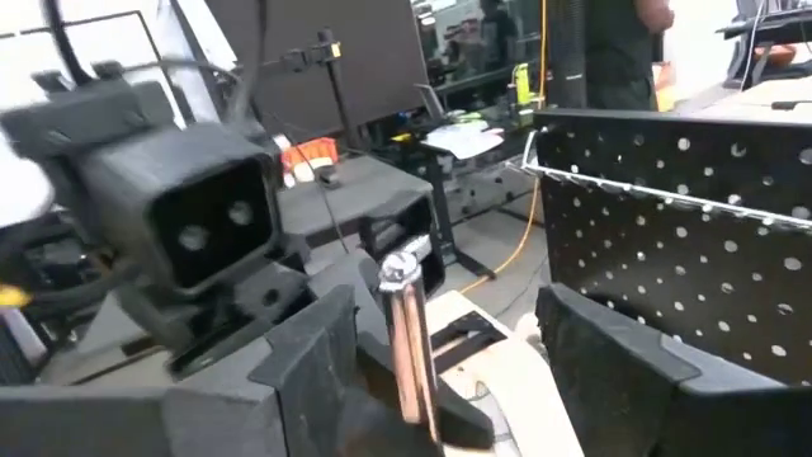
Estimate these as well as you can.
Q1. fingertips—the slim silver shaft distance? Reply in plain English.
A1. Estimated at 20 mm.

